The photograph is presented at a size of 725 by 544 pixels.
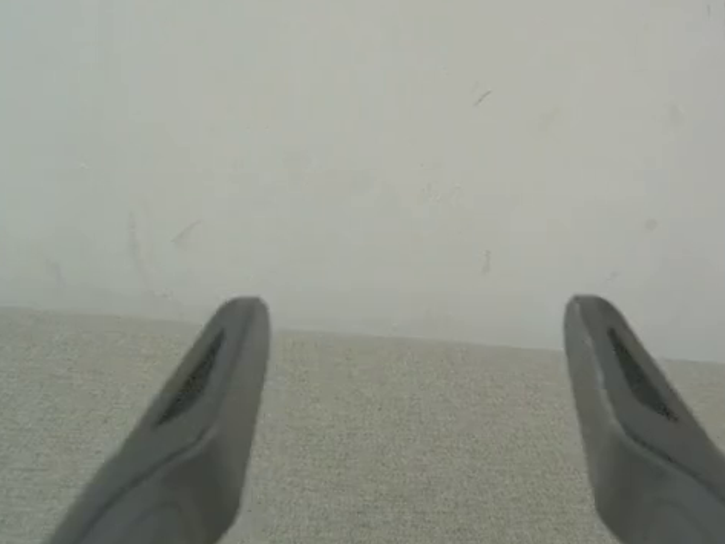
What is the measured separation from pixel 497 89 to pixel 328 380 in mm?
247

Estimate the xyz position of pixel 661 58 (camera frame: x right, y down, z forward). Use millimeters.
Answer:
(212, -151, 513)

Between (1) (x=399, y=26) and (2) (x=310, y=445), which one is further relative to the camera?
(1) (x=399, y=26)

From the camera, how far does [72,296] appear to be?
603mm

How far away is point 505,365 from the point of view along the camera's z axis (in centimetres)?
43.4

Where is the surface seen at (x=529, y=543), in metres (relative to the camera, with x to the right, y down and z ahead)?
(0.065, 0.106, 0.299)

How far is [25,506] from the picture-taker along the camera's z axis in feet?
0.986

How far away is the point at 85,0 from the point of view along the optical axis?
49.2cm

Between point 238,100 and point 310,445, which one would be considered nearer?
point 310,445

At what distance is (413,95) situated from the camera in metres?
0.524

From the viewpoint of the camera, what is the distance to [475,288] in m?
0.602

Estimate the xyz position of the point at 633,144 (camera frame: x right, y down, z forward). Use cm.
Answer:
(20.1, -9.4, 54.5)

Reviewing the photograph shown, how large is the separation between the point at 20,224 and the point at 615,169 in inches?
17.29

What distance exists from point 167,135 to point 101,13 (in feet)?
0.297

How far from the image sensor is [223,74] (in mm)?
517

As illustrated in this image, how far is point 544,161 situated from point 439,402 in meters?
0.237

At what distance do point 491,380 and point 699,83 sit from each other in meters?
0.283

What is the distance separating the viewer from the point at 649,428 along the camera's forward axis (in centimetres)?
7.8

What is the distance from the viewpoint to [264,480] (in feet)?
1.063
